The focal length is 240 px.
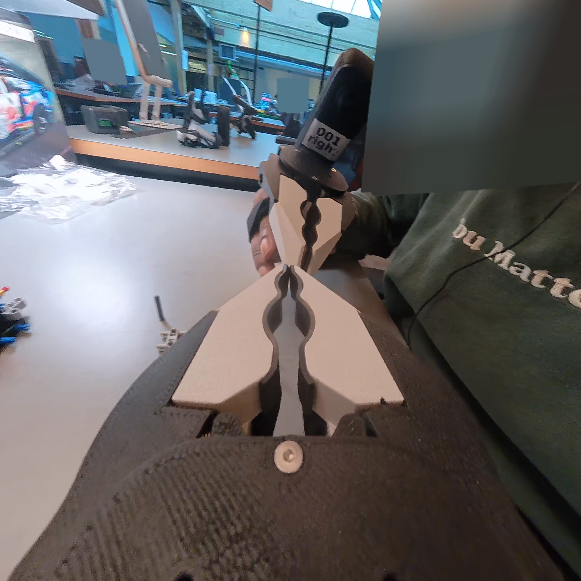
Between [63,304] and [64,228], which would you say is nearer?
[63,304]

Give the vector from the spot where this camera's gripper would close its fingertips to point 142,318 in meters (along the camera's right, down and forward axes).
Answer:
(-0.156, 0.044, 0.104)

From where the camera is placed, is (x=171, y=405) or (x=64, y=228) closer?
(x=171, y=405)

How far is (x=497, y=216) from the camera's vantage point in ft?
0.66

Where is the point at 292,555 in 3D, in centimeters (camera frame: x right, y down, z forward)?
(0.0, 4.2, 3.8)

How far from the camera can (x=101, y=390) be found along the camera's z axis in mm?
191

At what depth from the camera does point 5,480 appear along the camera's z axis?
5.58 inches

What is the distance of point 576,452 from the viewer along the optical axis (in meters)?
0.14

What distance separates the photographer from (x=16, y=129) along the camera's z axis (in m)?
0.45

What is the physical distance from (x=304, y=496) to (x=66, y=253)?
1.383 feet

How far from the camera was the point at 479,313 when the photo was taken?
0.19m

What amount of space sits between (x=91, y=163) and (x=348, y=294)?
0.73 metres

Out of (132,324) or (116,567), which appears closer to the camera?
(116,567)

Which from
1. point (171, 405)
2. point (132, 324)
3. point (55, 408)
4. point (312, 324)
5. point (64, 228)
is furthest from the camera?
point (64, 228)

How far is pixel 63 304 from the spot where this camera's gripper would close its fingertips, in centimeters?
26.0

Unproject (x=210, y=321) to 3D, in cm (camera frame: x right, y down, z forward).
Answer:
(-3.0, 1.2, 9.1)

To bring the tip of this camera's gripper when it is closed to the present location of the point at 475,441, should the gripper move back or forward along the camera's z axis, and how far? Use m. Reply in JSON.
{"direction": "back", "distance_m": 0.096}

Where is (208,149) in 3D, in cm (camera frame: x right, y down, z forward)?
(-25.5, -44.0, 76.1)

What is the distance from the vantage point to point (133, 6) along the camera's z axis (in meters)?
0.85

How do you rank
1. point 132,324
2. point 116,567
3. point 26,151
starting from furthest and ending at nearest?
1. point 26,151
2. point 132,324
3. point 116,567

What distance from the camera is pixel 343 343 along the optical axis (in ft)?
0.27

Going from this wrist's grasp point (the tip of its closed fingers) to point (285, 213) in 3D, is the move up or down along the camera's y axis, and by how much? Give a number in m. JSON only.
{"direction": "up", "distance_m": 0.042}

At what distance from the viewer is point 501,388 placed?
17.1cm

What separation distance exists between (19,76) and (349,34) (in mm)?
6649

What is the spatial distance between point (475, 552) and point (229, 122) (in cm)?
102.9

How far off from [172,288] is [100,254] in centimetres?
12.8

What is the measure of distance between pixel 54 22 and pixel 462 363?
576.5 centimetres
